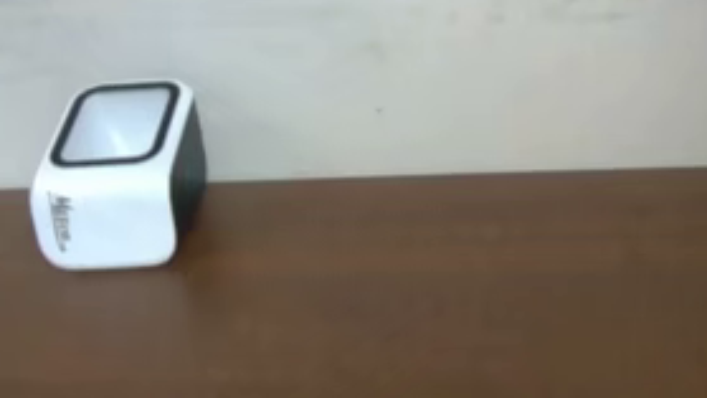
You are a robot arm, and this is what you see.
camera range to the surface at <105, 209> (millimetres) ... 532
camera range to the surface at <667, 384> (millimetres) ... 380
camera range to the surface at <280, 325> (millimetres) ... 471
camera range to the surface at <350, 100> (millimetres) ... 634
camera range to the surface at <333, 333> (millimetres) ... 456
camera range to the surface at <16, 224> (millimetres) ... 641
